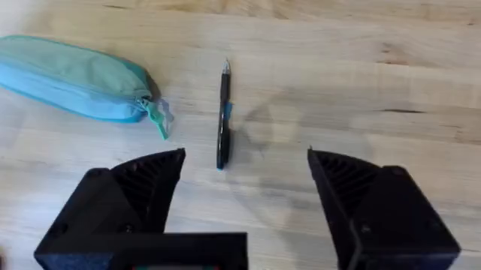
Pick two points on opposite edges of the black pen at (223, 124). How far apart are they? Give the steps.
Actual span ≈ 14.7 cm
Opposite edges: (222, 169), (226, 59)
Apparent span = sqrt((226 - 222)^2 + (169 - 59)^2) = 110 px
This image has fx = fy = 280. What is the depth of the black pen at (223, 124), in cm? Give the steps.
Depth = focal length * actual span / apparent span = 280 * 14.7 / 110 = 37.4 cm
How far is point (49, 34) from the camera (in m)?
0.39
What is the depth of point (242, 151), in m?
0.38
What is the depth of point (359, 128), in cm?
35.9
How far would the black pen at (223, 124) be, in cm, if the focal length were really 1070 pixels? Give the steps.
Depth = focal length * actual span / apparent span = 1070 * 14.7 / 110 = 143.0 cm
